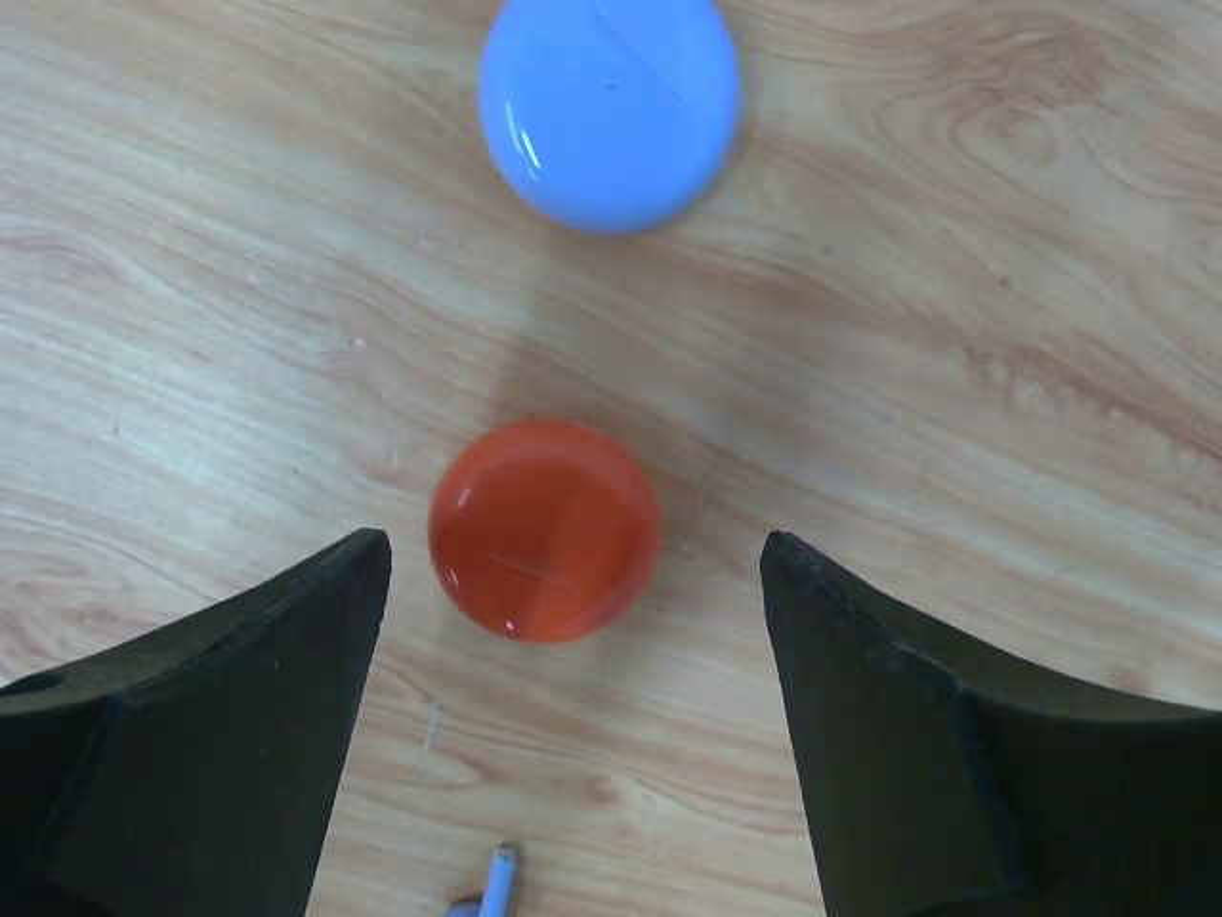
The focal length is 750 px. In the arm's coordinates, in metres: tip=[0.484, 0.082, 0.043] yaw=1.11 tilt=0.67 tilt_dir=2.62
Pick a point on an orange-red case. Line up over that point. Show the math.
Orange-red case: at (543, 530)
Spot straight below the gripper: (573, 545)
Gap right in the picture ~ -0.006 m
Gap up in the picture ~ 0.004 m
Picture right, in the arm's axes = (cos(yaw), sin(yaw)) = (cos(1.11), sin(1.11)) = (0.445, 0.896)
Picture up, in the arm's axes = (-sin(yaw), cos(yaw)) = (-0.896, 0.445)
Move = gap right * picture right + gap up * picture up = -0.006 * (0.445, 0.896) + 0.004 * (-0.896, 0.445) = (-0.006, -0.004) m
Goal = tip + move = (0.484, 0.082) + (-0.006, -0.004) = (0.478, 0.078) m
Length of the move = sqrt((-0.006)**2 + (-0.004)**2) = 0.007 m
Lined up before the move (within 0.02 m)? 0.007 < 0.02, so yes
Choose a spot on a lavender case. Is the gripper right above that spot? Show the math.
Lavender case: at (608, 107)
Spot straight below the gripper: (573, 545)
Gap right in the picture ~ 0.007 m
Gap up in the picture ~ 0.084 m
Picture right, in the arm's axes = (cos(yaw), sin(yaw)) = (cos(1.11), sin(1.11)) = (0.445, 0.896)
Picture up, in the arm's axes = (-sin(yaw), cos(yaw)) = (-0.896, 0.445)
Move = gap right * picture right + gap up * picture up = 0.007 * (0.445, 0.896) + 0.084 * (-0.896, 0.445) = (-0.072, 0.044) m
Goal = tip + move = (0.484, 0.082) + (-0.072, 0.044) = (0.412, 0.126) m
Length of the move = sqrt((-0.072)**2 + 0.044**2) = 0.084 m
Lined up (within 0.02 m)? 0.084 >= 0.02, so no
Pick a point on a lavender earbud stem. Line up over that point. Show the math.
Lavender earbud stem: at (495, 883)
Spot straight below the gripper: (573, 545)
Gap right in the picture ~ -0.021 m
Gap up in the picture ~ -0.095 m
Picture right, in the arm's axes = (cos(yaw), sin(yaw)) = (cos(1.11), sin(1.11)) = (0.445, 0.896)
Picture up, in the arm's axes = (-sin(yaw), cos(yaw)) = (-0.896, 0.445)
Move = gap right * picture right + gap up * picture up = -0.021 * (0.445, 0.896) + (-0.095) * (-0.896, 0.445) = (0.076, -0.061) m
Goal = tip + move = (0.484, 0.082) + (0.076, -0.061) = (0.560, 0.021) m
Length of the move = sqrt(0.076**2 + (-0.061)**2) = 0.097 m
Lined up before the move (within 0.02 m)? 0.097 >= 0.02, so no
